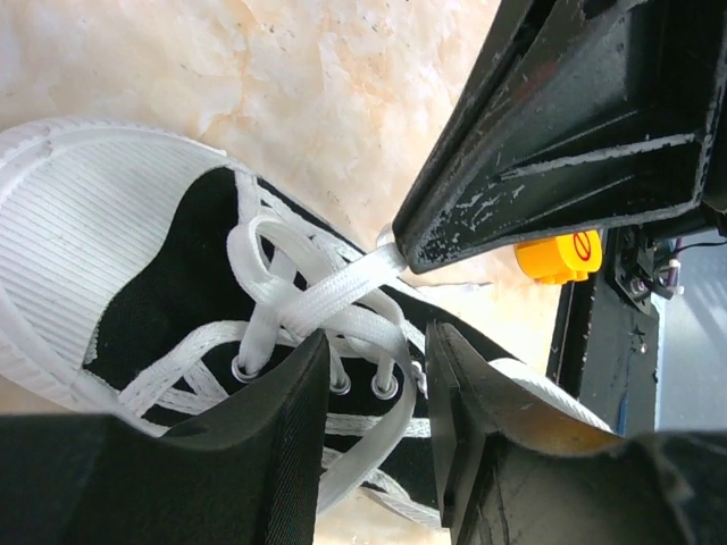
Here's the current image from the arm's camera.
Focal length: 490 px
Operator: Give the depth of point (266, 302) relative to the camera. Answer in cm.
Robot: 14.7 centimetres
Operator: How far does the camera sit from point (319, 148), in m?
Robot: 0.238 metres
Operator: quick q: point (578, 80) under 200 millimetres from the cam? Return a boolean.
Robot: true
